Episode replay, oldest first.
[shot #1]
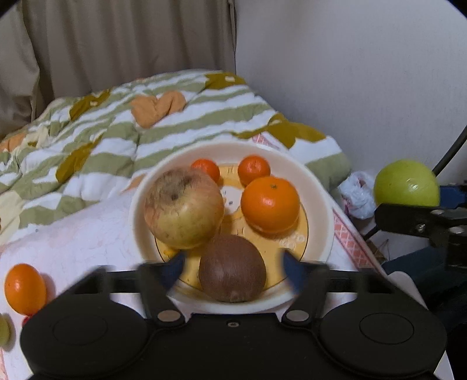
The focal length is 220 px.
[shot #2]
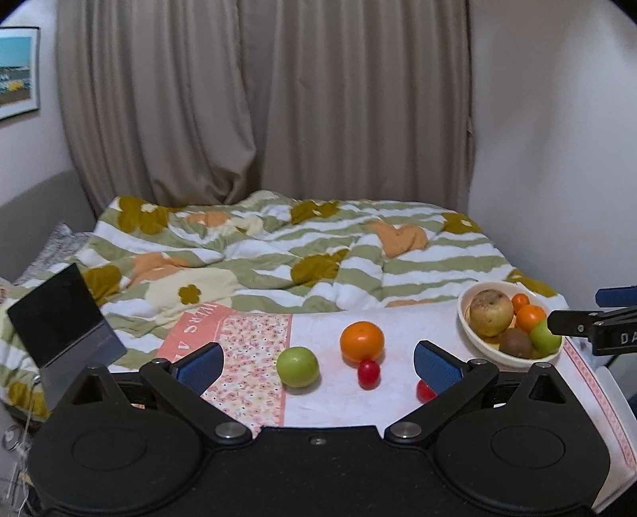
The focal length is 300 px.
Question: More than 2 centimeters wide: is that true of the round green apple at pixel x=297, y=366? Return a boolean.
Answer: True

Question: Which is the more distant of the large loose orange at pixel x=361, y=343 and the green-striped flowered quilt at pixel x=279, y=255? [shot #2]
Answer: green-striped flowered quilt

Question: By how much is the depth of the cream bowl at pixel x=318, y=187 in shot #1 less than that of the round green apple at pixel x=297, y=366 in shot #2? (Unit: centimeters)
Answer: 11.5

